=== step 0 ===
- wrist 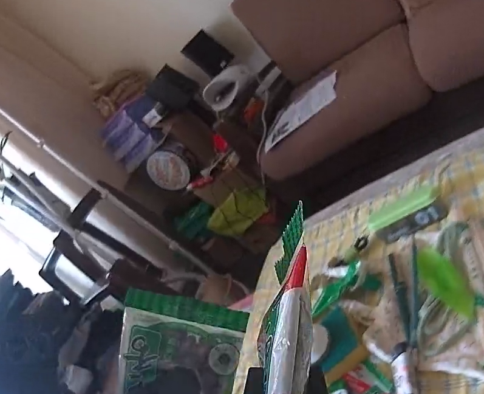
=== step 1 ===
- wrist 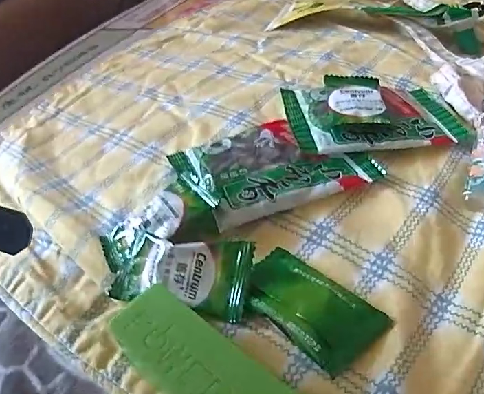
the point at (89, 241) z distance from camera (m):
0.19
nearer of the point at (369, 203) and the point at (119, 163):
point at (369, 203)
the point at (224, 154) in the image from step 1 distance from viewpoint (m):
0.21
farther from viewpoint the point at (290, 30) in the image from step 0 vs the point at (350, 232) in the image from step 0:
point at (290, 30) in the image from step 0
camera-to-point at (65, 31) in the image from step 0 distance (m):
1.94
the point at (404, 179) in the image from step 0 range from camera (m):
0.54
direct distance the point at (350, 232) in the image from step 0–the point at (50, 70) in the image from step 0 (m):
2.06
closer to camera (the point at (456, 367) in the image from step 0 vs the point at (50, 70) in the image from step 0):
point at (456, 367) in the image from step 0
